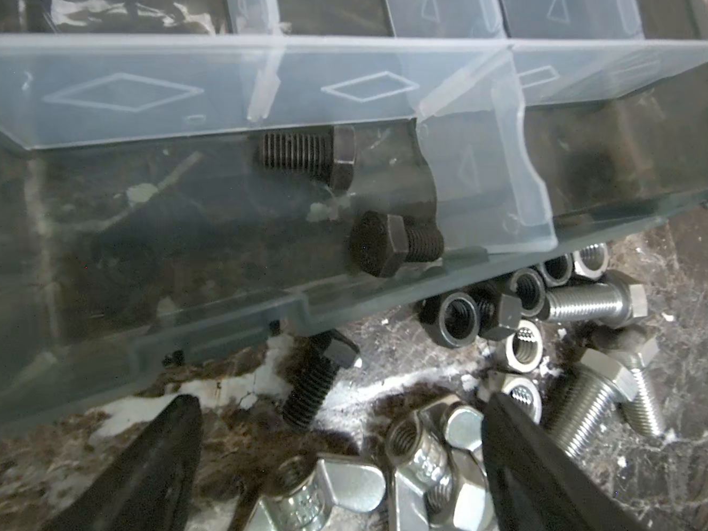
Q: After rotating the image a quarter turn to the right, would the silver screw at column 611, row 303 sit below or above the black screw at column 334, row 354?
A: below
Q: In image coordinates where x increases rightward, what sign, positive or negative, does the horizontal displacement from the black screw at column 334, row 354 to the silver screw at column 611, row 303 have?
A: positive
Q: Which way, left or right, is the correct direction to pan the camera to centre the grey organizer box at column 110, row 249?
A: left
